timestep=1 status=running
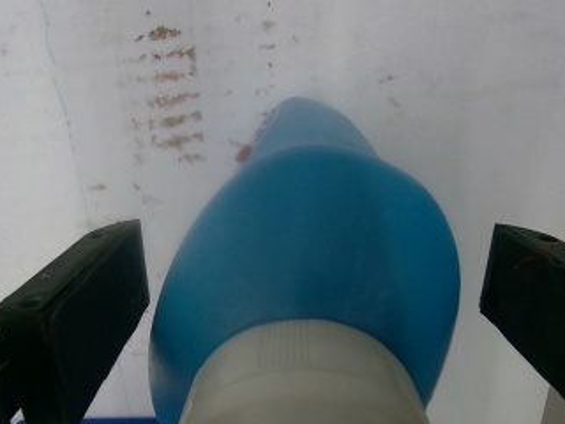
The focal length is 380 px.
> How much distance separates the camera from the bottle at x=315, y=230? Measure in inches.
2.4 inches
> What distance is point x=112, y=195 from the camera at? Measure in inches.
9.0 inches
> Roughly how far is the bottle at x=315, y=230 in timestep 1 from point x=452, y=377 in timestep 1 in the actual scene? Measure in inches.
10.5 inches
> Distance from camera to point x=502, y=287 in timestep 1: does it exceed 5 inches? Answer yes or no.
no
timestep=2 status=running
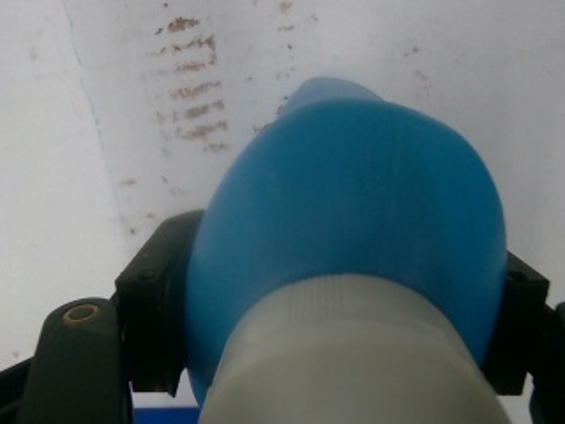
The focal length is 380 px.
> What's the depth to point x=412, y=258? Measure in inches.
2.7 inches
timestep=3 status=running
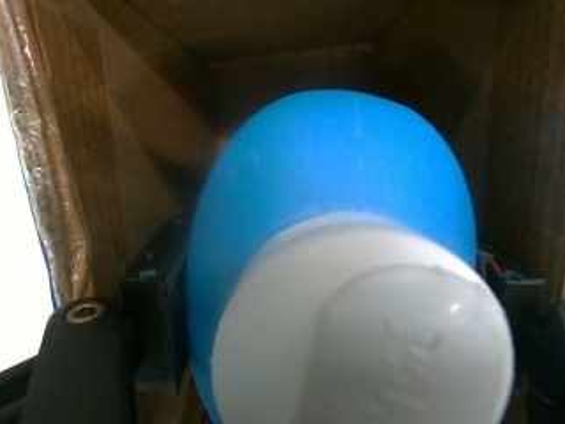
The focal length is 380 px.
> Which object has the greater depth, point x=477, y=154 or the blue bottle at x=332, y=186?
point x=477, y=154
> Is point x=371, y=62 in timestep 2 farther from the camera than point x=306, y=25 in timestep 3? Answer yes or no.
yes
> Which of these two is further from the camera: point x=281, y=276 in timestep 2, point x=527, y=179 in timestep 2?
point x=527, y=179 in timestep 2
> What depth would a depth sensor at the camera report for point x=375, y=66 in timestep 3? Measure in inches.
8.6 inches
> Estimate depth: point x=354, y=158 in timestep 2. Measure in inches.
2.7 inches
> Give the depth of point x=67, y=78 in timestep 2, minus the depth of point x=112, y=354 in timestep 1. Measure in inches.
5.3 inches
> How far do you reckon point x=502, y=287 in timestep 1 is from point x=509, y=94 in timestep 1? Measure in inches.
6.6 inches
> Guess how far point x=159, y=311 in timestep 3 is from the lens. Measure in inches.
2.7 inches
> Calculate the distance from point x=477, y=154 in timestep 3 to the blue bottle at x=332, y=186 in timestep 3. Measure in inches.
2.2 inches
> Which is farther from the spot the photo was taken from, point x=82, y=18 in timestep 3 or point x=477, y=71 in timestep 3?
point x=477, y=71 in timestep 3
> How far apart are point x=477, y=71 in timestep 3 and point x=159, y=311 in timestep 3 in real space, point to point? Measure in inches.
3.9 inches
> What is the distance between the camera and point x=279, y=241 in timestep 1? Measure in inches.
2.4 inches
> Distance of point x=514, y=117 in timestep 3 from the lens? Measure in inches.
3.4 inches
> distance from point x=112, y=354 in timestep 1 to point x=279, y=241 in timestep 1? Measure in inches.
1.9 inches
